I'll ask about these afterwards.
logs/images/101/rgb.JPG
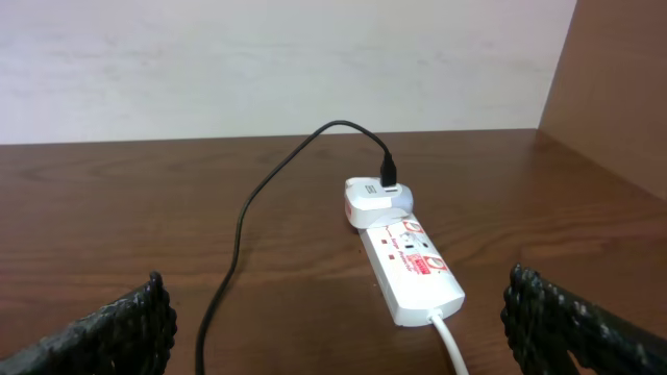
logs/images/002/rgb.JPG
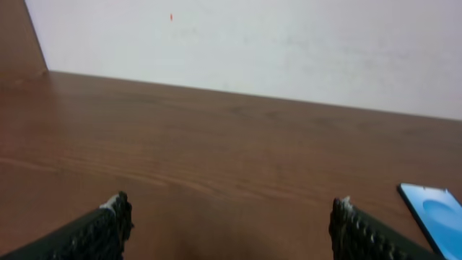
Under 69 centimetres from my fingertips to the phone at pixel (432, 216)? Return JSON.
{"answer": true}

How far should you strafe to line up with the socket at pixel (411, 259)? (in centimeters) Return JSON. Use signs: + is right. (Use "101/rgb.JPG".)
{"right_cm": 7.3}

